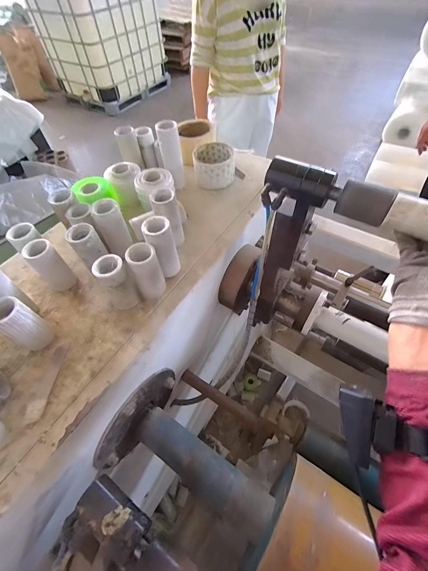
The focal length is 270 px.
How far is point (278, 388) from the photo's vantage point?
4.412 ft

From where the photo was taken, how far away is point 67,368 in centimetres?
36.5

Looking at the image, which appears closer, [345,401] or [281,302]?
[345,401]

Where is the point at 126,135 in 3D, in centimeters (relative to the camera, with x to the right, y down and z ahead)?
(-18.1, -30.9, 54.9)

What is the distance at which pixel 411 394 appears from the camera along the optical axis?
0.798ft

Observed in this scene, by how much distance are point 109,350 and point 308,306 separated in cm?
34.4

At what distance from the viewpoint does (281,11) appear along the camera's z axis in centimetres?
111.4

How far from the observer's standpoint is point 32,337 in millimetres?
369

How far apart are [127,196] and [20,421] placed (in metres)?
0.42

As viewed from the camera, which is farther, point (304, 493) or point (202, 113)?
point (202, 113)

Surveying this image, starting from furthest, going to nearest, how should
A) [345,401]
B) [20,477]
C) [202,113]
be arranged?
[202,113] → [20,477] → [345,401]

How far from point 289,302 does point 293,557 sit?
35.2cm

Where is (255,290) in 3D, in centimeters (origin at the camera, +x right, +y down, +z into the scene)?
(7.7, 0.9, 50.0)

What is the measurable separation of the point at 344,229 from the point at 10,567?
80.3 centimetres

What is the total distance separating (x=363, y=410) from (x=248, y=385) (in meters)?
1.15

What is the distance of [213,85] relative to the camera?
1291mm

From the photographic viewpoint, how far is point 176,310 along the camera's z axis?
41.6 centimetres

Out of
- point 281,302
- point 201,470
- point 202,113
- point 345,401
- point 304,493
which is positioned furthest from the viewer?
point 202,113

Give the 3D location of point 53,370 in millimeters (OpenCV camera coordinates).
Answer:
(-219, 116, 365)

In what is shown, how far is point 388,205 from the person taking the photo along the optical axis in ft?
1.00

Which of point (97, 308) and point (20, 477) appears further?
point (97, 308)

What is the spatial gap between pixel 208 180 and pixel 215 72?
1.04m

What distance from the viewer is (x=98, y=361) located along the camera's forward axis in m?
0.37
